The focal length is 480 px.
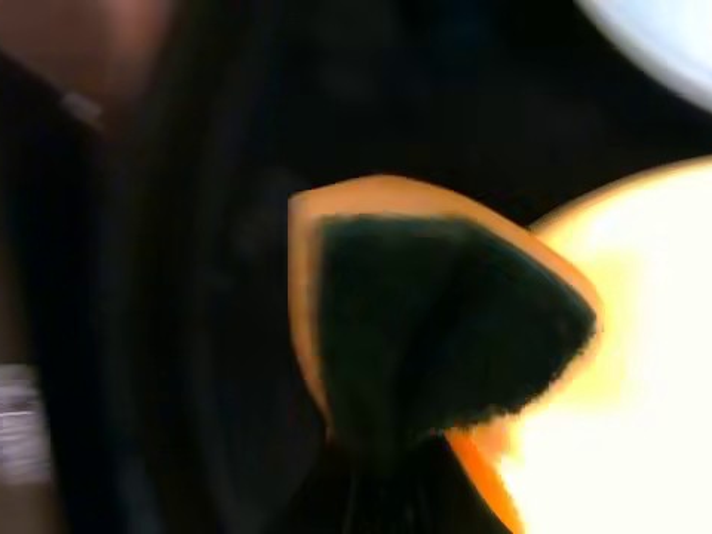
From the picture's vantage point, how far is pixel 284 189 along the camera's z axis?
135mm

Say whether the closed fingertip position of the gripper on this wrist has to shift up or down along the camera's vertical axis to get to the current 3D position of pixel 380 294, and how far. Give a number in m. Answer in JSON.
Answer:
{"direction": "up", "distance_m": 0.029}

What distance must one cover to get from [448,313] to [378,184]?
0.209 ft

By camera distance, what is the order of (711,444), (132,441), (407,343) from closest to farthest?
(407,343) → (711,444) → (132,441)

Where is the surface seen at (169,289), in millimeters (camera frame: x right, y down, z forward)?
(-52, 6, 140)

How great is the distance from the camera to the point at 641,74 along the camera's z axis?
4.73 inches

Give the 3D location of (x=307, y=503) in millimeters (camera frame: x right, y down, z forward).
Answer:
(-7, 33, 67)

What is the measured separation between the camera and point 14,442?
147 mm

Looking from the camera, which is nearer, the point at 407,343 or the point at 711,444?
the point at 407,343

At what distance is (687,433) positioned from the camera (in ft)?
0.390

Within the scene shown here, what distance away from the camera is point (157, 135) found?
140 mm

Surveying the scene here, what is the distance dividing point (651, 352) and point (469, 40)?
0.312 ft

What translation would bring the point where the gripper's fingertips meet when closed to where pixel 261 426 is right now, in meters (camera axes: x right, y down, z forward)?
(-0.032, 0.011, 0.042)

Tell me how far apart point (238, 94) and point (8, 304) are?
0.301 ft

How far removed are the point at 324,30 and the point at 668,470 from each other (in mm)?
150

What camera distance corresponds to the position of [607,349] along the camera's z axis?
122mm

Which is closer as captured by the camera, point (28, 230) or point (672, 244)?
point (672, 244)

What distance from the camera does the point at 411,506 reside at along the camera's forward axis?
74 mm

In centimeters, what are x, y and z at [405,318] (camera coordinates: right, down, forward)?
(0.8, 0.8, 7.6)

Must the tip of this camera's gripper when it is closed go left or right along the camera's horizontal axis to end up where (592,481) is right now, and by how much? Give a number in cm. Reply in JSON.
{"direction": "right", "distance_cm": 5.7}

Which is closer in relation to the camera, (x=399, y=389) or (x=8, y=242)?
(x=399, y=389)

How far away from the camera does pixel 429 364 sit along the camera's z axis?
0.076 metres

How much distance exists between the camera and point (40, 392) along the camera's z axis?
0.145 metres

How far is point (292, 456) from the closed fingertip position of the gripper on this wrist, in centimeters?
5.0

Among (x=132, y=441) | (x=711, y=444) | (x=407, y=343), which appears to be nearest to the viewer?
(x=407, y=343)

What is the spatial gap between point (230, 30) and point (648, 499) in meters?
0.170

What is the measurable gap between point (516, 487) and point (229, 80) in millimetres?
136
